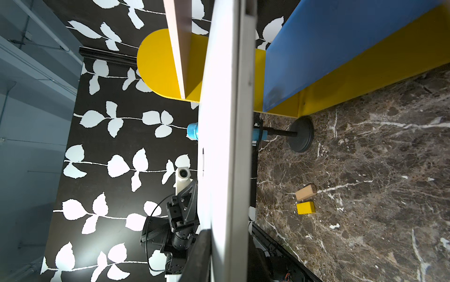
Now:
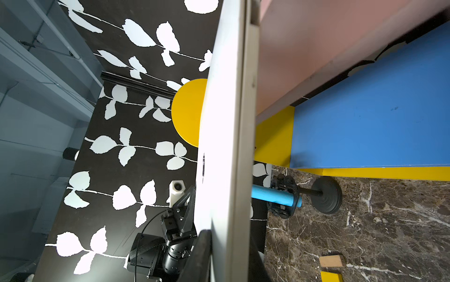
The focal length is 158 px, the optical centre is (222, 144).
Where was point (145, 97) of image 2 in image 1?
[126, 70]
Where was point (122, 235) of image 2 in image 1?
[120, 200]
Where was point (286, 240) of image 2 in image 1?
[271, 188]
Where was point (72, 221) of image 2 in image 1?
[74, 190]
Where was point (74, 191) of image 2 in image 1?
[71, 163]
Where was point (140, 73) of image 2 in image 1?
[116, 43]
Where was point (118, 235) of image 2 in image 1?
[117, 199]
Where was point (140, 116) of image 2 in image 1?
[123, 89]
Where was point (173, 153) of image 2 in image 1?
[160, 121]
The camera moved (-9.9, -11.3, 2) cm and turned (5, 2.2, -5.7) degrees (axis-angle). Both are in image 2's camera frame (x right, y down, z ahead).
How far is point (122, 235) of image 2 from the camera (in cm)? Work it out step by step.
In image 1: (120, 200)
Lens distortion: small, but non-square pixels can throw off triangulation
Estimated depth ≈ 68.1 cm
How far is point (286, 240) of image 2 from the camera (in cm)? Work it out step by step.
In image 1: (271, 188)
Lens distortion: small, but non-square pixels can throw off triangulation
Estimated depth ≈ 65.7 cm
